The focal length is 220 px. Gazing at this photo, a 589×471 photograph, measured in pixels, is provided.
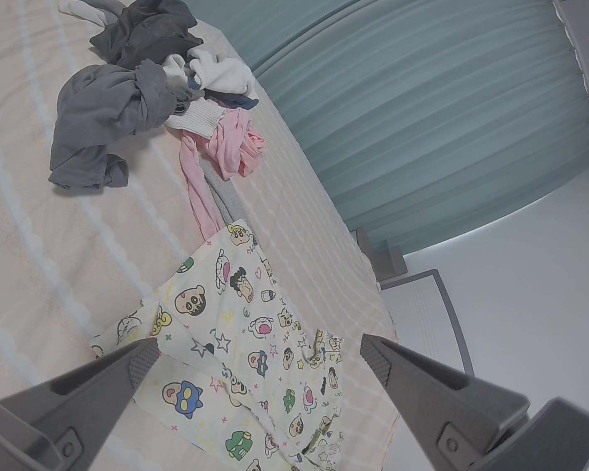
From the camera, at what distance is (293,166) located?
89.3 centimetres

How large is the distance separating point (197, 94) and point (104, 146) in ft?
0.88

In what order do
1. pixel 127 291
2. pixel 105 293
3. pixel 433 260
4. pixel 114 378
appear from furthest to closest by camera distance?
pixel 433 260 > pixel 127 291 > pixel 105 293 > pixel 114 378

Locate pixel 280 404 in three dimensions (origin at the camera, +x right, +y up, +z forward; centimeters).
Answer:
(-1.4, -30.5, 32.7)

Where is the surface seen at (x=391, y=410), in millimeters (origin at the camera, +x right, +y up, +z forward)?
(378, -630, 629)

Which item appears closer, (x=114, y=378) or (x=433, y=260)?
(x=114, y=378)

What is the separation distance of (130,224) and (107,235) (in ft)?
0.12

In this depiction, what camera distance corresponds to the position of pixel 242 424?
0.24m

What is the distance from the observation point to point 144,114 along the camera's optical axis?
169 millimetres

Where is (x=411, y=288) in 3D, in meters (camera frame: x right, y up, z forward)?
(0.818, -0.362, 1.400)

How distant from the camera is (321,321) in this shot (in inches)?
23.52

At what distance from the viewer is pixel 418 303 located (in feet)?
4.18

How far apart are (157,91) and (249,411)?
439mm

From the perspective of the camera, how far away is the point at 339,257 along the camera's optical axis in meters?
0.95

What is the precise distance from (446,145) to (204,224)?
61.01 inches

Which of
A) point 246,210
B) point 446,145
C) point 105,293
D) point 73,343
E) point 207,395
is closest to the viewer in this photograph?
point 73,343

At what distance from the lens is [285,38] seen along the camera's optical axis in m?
1.05

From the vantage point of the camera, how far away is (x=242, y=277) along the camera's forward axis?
0.36m

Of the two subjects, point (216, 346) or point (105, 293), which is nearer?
point (105, 293)

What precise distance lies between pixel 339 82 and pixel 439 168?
0.85m

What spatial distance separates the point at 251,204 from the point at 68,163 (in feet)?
1.25

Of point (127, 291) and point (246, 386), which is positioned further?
point (246, 386)

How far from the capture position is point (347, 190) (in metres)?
1.53
